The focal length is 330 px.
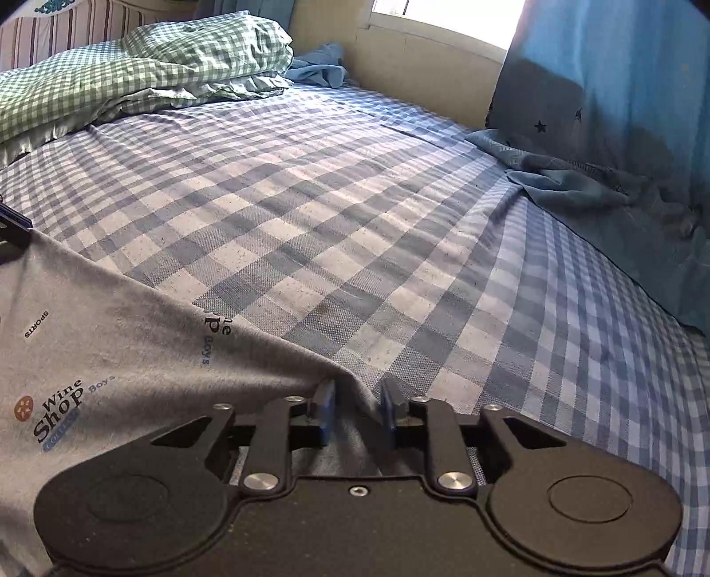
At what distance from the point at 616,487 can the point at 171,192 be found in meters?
0.374

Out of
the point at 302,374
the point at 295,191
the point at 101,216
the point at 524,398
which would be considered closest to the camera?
the point at 302,374

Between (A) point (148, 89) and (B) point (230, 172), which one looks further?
(A) point (148, 89)

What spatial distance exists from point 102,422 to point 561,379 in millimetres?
311

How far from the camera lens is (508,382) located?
216 mm

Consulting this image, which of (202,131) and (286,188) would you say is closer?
(286,188)

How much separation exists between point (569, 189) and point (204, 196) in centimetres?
61.3

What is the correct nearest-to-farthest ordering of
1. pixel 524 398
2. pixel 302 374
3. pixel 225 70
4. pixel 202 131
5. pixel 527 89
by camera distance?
pixel 302 374, pixel 524 398, pixel 202 131, pixel 225 70, pixel 527 89

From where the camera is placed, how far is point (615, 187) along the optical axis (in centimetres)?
57.8

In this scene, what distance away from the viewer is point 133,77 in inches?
15.14

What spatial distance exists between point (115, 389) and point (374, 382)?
0.148 meters

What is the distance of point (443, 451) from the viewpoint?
66 millimetres

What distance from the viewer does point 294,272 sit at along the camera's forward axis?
244mm

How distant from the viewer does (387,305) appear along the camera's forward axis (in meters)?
0.243

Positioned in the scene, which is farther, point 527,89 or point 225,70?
point 527,89

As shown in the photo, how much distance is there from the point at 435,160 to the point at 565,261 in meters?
0.271

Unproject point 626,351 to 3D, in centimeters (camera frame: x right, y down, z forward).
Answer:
(29.8, 5.2, 28.0)

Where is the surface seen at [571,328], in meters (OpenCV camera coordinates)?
(0.210, 0.023, 0.280)

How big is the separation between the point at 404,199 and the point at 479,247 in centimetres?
10.4

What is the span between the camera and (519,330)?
10.19 inches

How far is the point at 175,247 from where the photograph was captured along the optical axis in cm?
23.3

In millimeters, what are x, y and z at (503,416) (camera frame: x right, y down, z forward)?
(40, 30, 81)

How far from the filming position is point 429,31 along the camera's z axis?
0.720m
